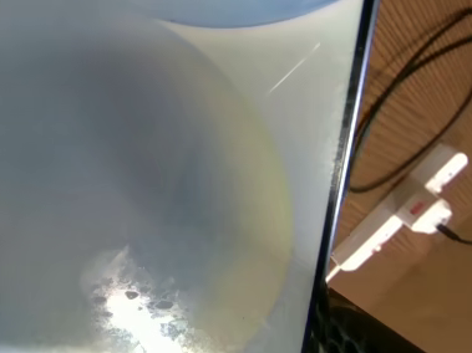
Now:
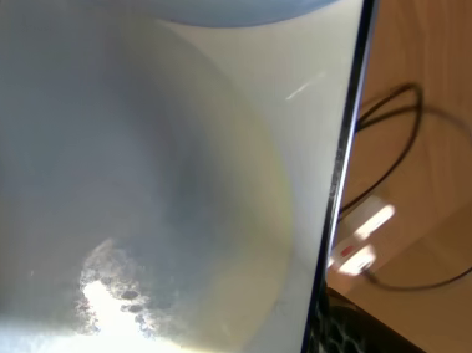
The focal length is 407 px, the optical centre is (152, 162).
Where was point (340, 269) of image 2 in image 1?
[412, 228]
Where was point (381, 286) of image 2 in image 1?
[463, 242]
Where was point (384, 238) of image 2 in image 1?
[459, 190]
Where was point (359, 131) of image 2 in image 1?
[412, 74]
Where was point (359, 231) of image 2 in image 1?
[429, 185]
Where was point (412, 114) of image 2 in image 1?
out of view
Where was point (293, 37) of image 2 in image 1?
moved
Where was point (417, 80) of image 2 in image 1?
out of view
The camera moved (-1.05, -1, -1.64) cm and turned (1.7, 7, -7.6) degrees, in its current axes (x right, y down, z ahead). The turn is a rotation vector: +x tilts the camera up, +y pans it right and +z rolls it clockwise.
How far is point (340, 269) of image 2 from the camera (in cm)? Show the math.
Match in image 1: (412, 228)
Lens distortion: small
Without the rotation = (412, 228) rotated by (-1.7, -7, 7.6) degrees = (337, 264)
Parallax in y = 264 − 269 = -5 px, too small to triangulate
Depth ≈ 53.5 cm
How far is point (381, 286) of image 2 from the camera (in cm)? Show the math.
Match in image 1: (463, 242)
Lens distortion: too large to triangulate
Depth ≈ 85.1 cm
